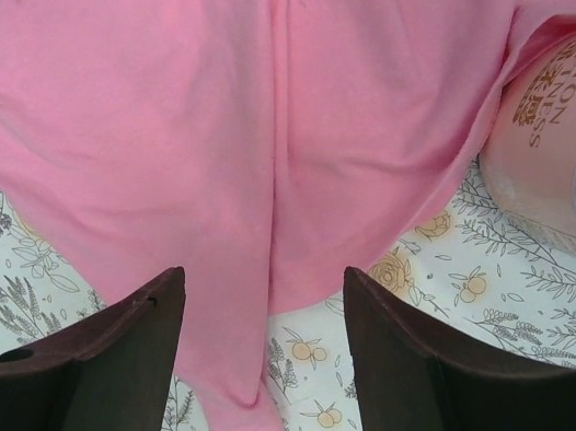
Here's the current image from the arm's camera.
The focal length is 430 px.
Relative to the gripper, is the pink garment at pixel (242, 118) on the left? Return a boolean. True
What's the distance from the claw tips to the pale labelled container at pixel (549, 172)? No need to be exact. 4 in
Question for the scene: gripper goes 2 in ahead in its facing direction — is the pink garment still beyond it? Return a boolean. True
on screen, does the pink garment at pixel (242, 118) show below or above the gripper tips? Above
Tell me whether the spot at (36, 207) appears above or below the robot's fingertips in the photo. Above
